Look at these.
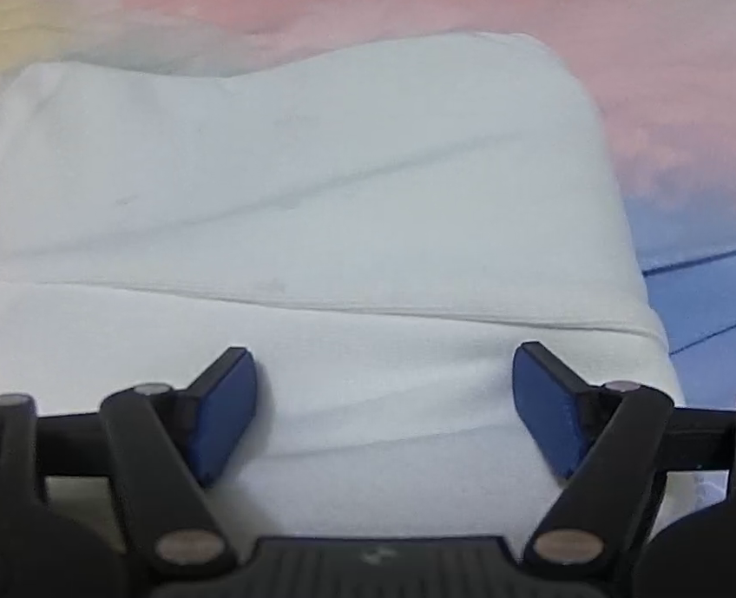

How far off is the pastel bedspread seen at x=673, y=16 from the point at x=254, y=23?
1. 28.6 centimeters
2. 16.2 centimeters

1. 28.6 centimeters

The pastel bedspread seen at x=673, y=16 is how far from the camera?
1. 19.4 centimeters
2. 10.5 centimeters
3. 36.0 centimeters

3. 36.0 centimeters

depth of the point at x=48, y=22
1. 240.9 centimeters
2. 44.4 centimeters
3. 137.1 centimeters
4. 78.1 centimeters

2. 44.4 centimeters

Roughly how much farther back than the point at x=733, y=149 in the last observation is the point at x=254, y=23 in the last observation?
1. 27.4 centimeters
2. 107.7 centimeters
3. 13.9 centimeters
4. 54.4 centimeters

3. 13.9 centimeters

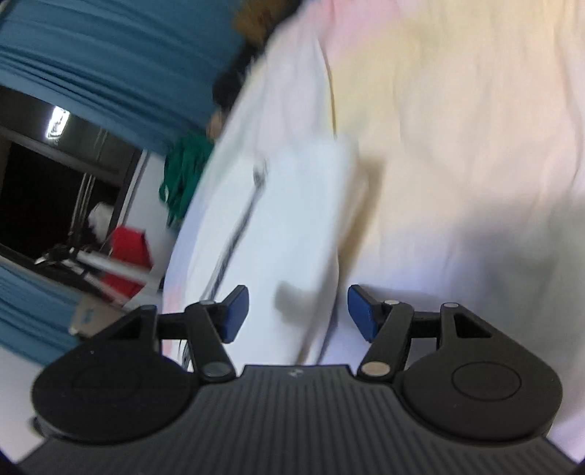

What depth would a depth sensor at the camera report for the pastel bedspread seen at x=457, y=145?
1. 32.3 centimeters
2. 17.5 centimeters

2. 17.5 centimeters

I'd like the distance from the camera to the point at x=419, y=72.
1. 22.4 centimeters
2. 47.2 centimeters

1. 22.4 centimeters

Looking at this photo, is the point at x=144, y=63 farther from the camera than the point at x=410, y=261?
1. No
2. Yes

2. Yes

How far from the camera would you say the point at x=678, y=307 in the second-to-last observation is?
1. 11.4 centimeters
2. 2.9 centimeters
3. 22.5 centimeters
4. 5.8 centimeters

3. 22.5 centimeters

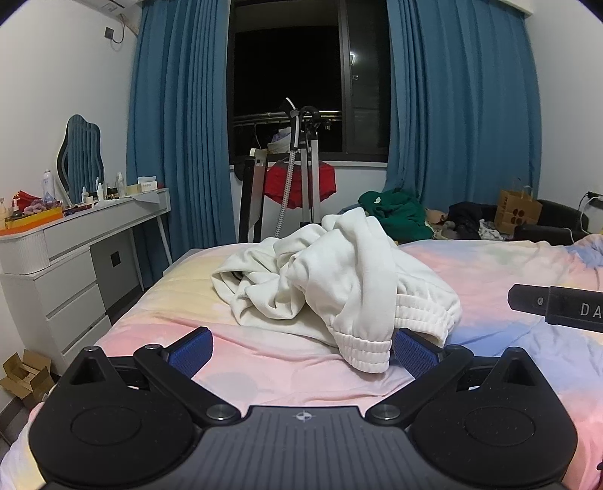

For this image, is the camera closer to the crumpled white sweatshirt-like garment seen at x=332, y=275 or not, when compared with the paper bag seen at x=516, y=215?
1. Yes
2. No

1. Yes

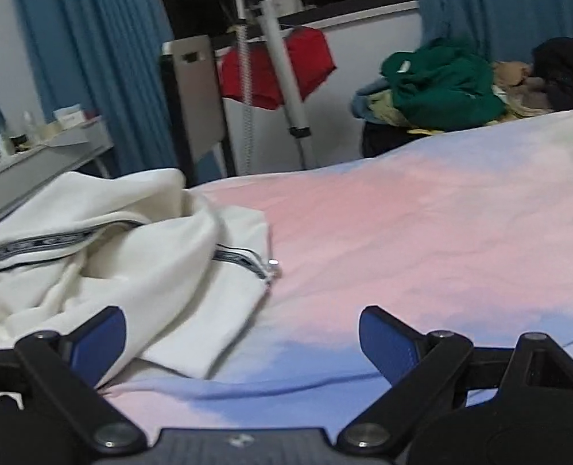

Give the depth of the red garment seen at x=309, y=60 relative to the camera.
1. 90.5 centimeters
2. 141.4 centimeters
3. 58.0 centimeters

2. 141.4 centimeters

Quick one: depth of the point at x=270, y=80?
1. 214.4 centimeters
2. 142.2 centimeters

2. 142.2 centimeters

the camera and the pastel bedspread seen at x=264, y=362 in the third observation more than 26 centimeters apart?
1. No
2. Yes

2. Yes

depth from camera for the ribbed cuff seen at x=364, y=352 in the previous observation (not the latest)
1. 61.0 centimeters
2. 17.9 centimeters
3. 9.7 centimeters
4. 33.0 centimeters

4. 33.0 centimeters

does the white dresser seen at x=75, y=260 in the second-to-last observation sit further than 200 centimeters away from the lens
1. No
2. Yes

1. No

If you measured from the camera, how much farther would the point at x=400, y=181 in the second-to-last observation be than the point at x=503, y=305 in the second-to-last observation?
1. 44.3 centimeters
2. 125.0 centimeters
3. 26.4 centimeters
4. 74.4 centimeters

2. 125.0 centimeters

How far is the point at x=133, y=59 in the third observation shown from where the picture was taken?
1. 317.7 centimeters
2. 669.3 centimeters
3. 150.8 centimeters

3. 150.8 centimeters

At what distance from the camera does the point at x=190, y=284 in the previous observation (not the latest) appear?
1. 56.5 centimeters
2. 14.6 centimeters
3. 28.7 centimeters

1. 56.5 centimeters

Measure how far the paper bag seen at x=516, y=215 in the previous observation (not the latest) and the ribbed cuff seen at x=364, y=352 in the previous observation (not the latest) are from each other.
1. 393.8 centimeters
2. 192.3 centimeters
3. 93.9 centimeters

2. 192.3 centimeters

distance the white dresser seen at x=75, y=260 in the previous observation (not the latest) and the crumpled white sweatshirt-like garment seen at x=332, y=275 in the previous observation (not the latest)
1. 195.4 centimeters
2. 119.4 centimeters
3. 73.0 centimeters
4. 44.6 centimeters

2. 119.4 centimeters

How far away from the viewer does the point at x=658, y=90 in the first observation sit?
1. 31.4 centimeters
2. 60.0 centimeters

1. 31.4 centimeters

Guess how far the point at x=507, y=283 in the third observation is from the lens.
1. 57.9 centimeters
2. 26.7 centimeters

1. 57.9 centimeters

